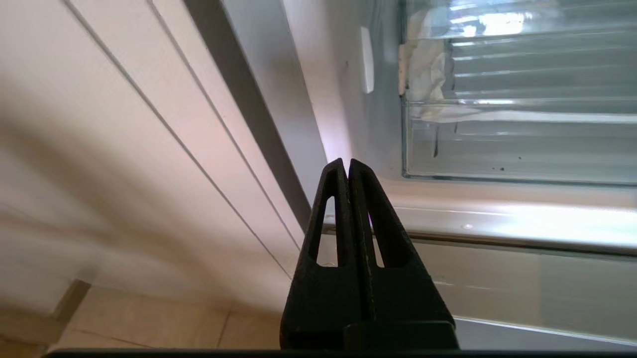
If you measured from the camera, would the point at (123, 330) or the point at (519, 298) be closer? The point at (519, 298)
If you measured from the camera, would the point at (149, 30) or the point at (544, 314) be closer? The point at (149, 30)
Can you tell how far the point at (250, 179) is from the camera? 269 mm
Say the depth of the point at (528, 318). 228 mm
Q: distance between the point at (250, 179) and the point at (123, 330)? 1081 mm
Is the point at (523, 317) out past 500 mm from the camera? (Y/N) N
